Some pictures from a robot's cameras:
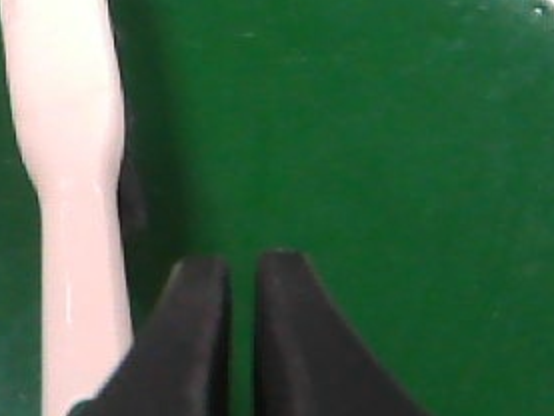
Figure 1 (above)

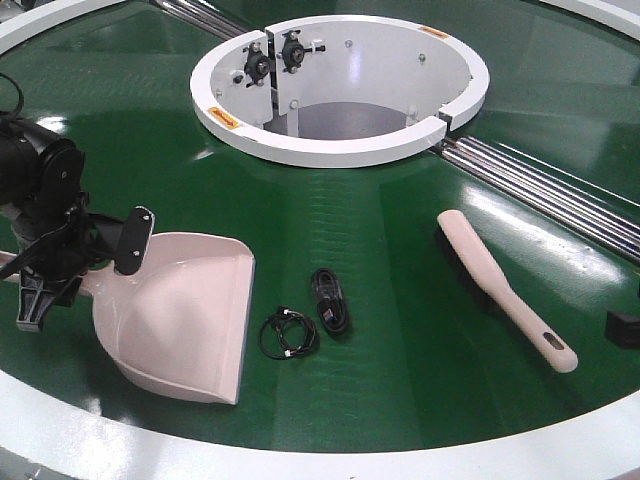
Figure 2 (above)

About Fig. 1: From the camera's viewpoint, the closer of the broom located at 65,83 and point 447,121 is the broom located at 65,83.
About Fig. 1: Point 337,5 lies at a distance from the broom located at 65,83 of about 14.5 centimetres.
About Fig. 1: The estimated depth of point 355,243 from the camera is 35.8 centimetres.
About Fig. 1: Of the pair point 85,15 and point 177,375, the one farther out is point 85,15.
